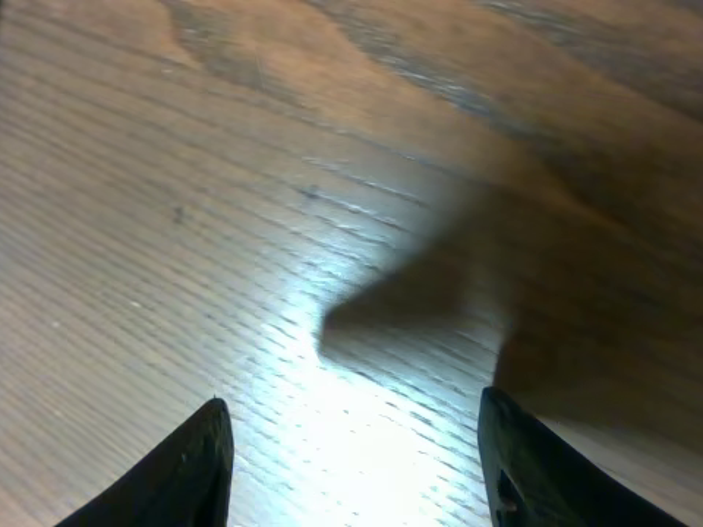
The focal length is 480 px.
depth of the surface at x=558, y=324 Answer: about 3.7 in
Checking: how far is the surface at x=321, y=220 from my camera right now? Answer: about 4.3 in
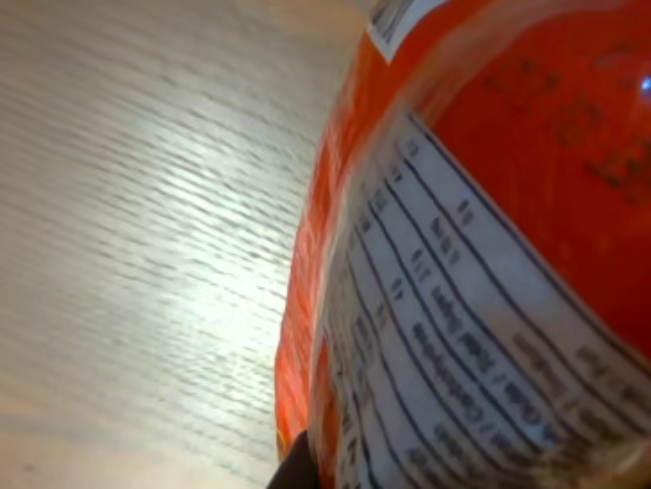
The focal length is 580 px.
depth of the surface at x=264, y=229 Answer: about 7.6 in
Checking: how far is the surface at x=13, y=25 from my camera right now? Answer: about 7.0 in
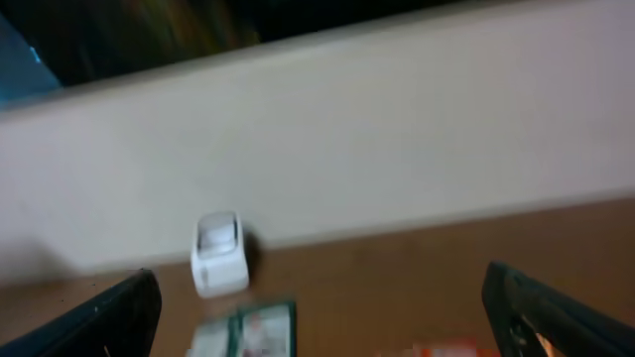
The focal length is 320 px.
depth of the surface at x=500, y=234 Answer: about 21.4 in
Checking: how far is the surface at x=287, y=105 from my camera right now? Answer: about 22.5 in
